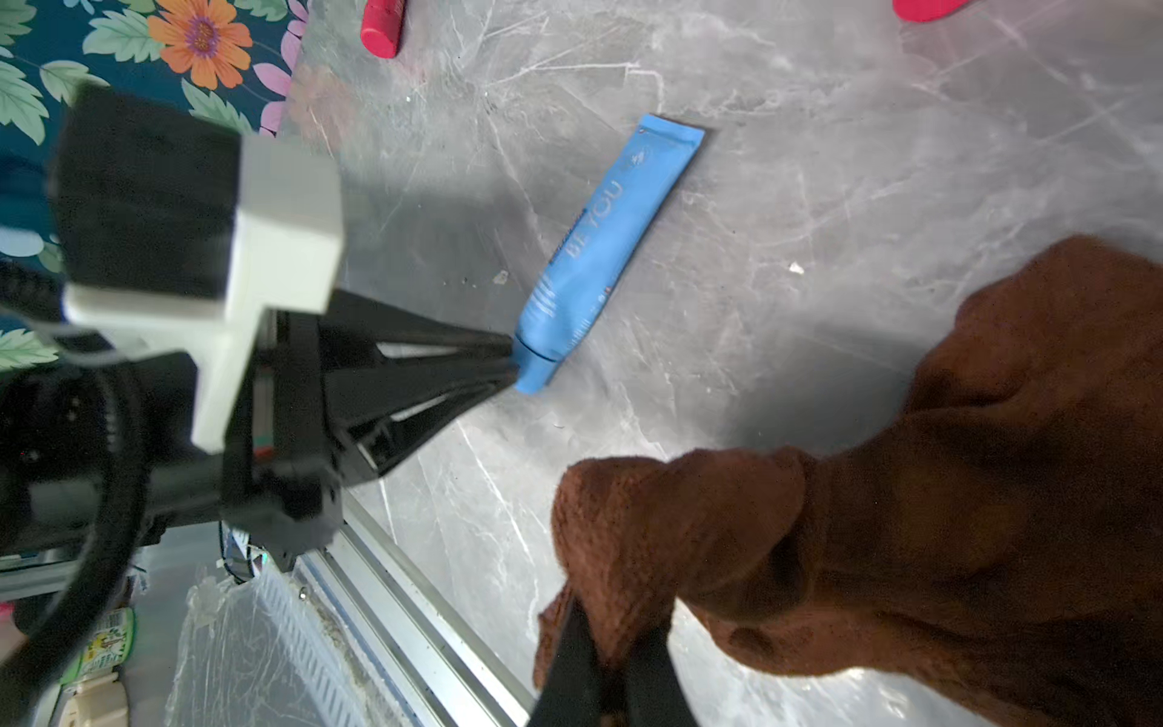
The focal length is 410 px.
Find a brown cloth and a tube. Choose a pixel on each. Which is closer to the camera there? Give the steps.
Brown cloth: at (954, 556), depth ≈ 11.7 cm
Tube: at (579, 278), depth ≈ 20.7 cm
Comparison: 11.7 < 20.7
Closer to the camera: brown cloth
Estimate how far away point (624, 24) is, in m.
0.236
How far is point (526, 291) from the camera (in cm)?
25.2
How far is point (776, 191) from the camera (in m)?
0.178
